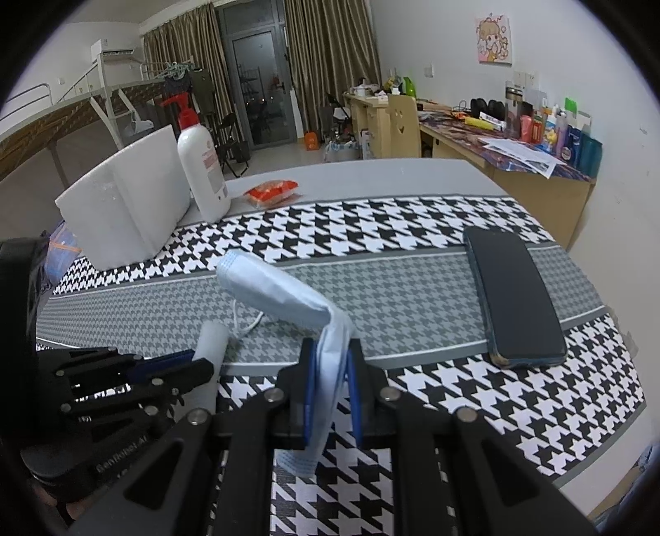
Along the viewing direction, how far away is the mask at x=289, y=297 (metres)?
0.121 metres or so.
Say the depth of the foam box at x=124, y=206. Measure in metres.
0.230 metres or so.
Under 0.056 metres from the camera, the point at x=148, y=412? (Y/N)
N
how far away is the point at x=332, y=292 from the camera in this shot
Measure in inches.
Depth: 8.5 inches.
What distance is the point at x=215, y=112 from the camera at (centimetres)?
It's about 272.6 centimetres away.
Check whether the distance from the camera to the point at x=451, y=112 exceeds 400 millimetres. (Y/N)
Y
